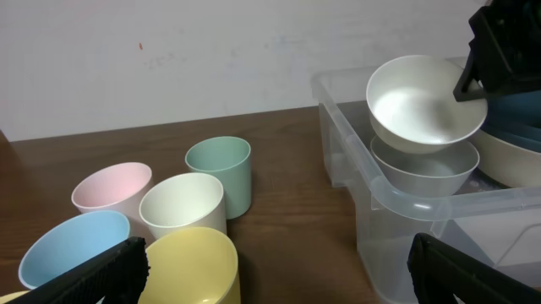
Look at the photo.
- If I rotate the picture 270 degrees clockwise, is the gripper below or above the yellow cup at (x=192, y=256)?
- above
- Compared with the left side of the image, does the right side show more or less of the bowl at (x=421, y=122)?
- more
